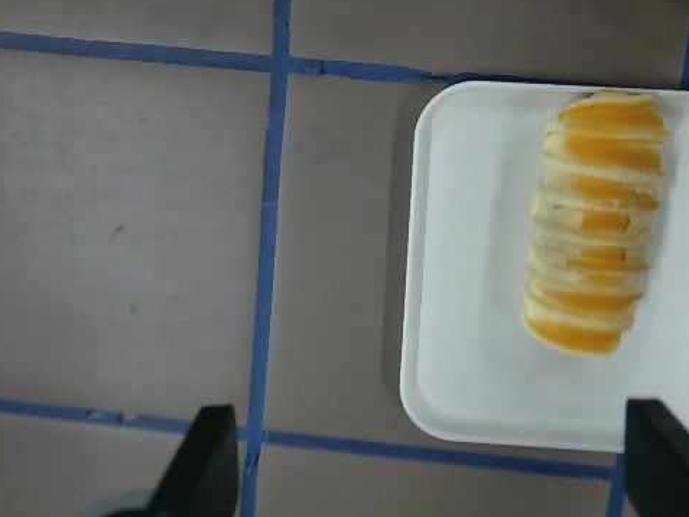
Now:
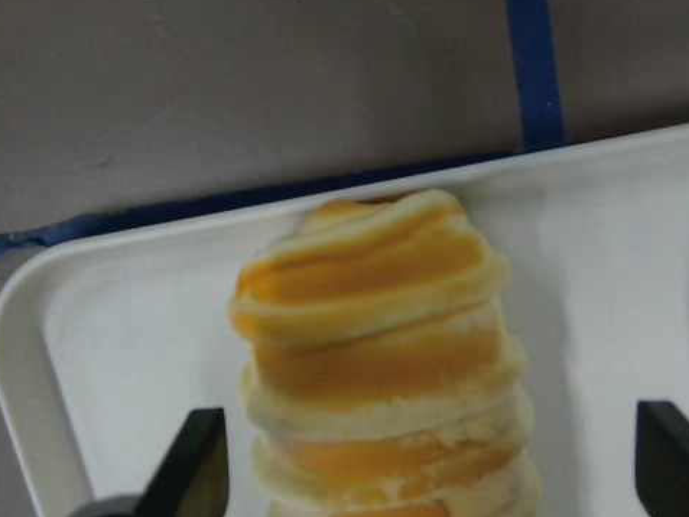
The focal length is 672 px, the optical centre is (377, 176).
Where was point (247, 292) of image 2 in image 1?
[568, 115]
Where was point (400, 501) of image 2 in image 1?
[617, 209]
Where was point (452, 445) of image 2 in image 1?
[639, 194]
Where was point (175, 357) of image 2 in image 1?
[494, 148]
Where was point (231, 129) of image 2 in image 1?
[555, 50]
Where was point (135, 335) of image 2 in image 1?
[478, 134]
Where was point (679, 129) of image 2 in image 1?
out of view
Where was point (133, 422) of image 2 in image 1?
[462, 175]
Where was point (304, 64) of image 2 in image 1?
[597, 30]
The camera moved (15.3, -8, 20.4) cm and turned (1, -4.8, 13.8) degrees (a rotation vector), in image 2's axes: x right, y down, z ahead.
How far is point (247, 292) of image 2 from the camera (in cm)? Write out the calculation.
Match in image 1: (568, 115)
Lens distortion: small
With the camera's turn undone = (568, 115) rotated by (-1, 4.8, -13.8) degrees = (610, 74)
Disparity in x = 610 - 247 = 363 px
Pixels from centre = 610 - 377 = 233 px
Depth = (focal length * move right - pixels from centre * move ahead) / disparity = (672 * 15.3 - 233 * 20.4) / 363 = (10281.6 - 4753.2) / 363 = 5528.4 / 363 = 15.2 cm
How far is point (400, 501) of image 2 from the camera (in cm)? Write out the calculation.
Match in image 1: (617, 209)
Lens distortion: small
With the camera's turn undone = (617, 209) rotated by (-1, 4.8, -13.8) degrees = (685, 155)
Disparity in y = 155 - 501 = -346 px
Pixels from centre = 155 - 176 = -21 px
Depth = (focal length * move down - pixels from centre * move ahead) / disparity = (672 * (-8) - (-21) * 20.4) / (-346) = (-5376 - (-428.4)) / (-346) = -4947.6 / (-346) = 14.3 cm
